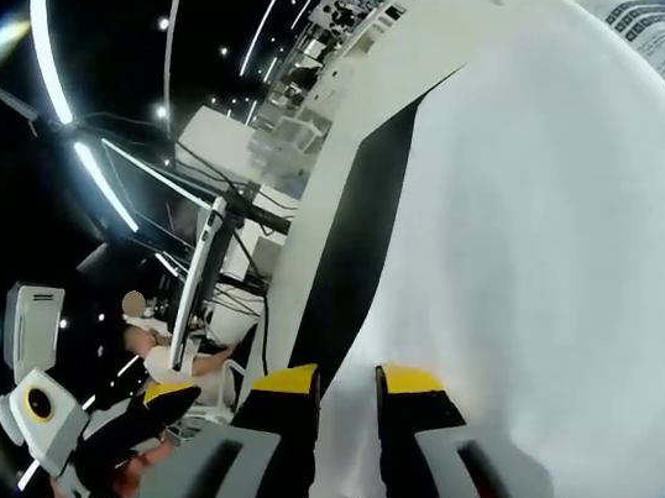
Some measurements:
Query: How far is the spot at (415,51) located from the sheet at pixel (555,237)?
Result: 36.8 cm
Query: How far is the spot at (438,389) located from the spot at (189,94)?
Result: 487.7 cm
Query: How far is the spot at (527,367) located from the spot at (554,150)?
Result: 8.6 cm
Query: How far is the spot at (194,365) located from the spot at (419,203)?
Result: 148.0 cm
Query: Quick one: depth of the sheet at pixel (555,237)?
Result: 6.6 cm
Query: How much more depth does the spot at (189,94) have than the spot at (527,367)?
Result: 328.9 cm
